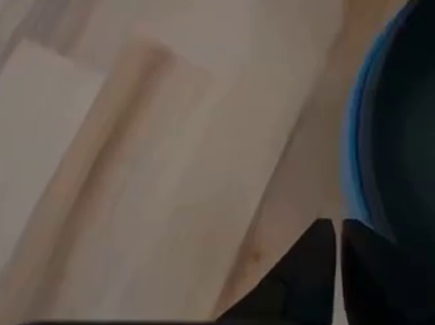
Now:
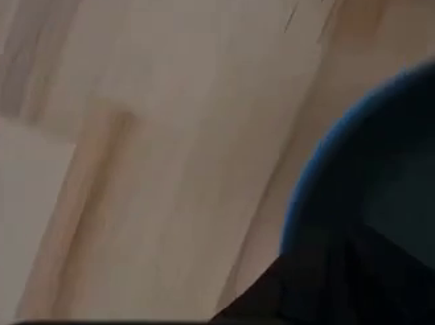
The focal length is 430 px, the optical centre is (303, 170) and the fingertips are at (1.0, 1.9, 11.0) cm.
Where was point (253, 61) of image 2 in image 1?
[281, 18]
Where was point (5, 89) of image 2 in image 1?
[40, 18]
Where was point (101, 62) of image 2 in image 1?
[141, 5]
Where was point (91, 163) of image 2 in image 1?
[119, 96]
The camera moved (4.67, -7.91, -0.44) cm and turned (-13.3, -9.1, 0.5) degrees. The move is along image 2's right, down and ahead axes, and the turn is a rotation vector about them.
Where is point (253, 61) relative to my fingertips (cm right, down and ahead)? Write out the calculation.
Match in image 1: (281, 18)
Lens distortion: small
Corrected for the turn = (281, 18) rotated by (13.3, 9.1, -0.5) degrees = (349, -108)
Parallax in y = -108 - 61 = -169 px
Pixels from centre = -108 - 170 = -278 px
Depth = (focal length * move down - pixels from centre * move ahead) / parallax = (430 * (-7.91) - (-278) * (-0.44)) / (-169) = (-3401.3 - 122.32) / (-169) = -3523.62 / (-169) = 20.8 cm
Right of the camera = (x - centre x) * depth / focal length = (253 - 303) * 20.8 / 430 = -2.4 cm
Down from the camera = (y - centre y) * depth / focal length = (61 - 170) * 20.8 / 430 = -5.3 cm
Offset = (right, down, depth) - fingertips = (-2.4, -5.3, 20.8) - (1.0, 1.9, 11.0) = (-3.4, -7.2, 9.8) cm
Would the fingertips close on that exact spot? no
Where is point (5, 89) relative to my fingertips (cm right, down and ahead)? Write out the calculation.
Match in image 1: (40, 18)
Lens distortion: small
Corrected for the turn = (40, 18) rotated by (13.3, 9.1, -0.5) degrees = (101, -85)
Parallax in y = -85 - 89 = -174 px
Pixels from centre = -85 - 170 = -255 px
Depth = (focal length * move down - pixels from centre * move ahead) / parallax = (430 * (-7.91) - (-255) * (-0.44)) / (-174) = (-3401.3 - 112.2) / (-174) = -3513.5 / (-174) = 20.2 cm
Right of the camera ~ -14.2 cm
Down from the camera ~ -3.9 cm
Offset = (right, down, depth) - fingertips = (-14.2, -3.9, 20.2) - (1.0, 1.9, 11.0) = (-15.2, -5.8, 9.2) cm
Would the fingertips close on that exact spot? no
